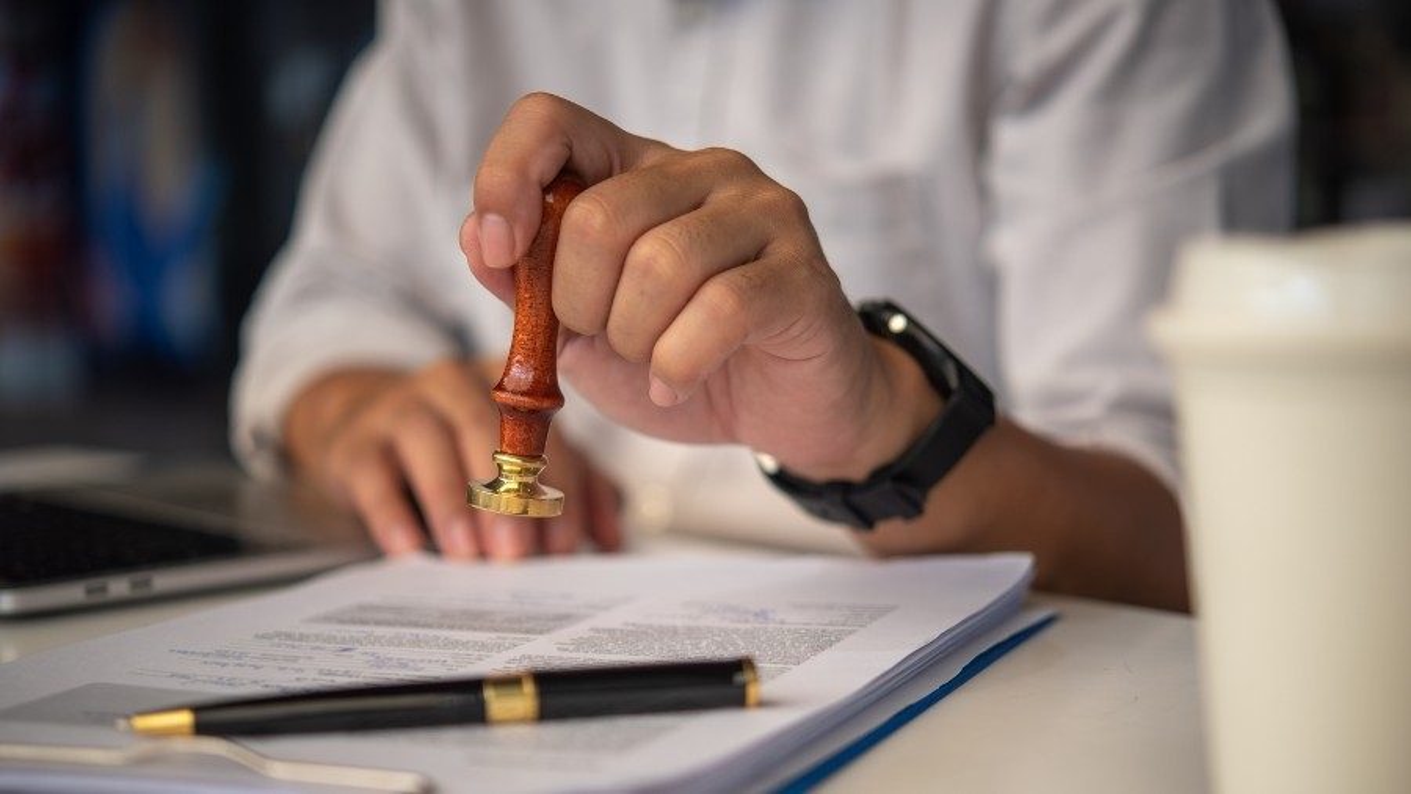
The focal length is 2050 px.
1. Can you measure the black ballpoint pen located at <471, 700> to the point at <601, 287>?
Close to 10.4 cm.
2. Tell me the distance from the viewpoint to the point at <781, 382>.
About 52.9 cm.
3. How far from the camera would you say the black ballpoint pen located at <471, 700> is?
42.7 cm, roughly.
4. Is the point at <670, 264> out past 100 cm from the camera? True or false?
False
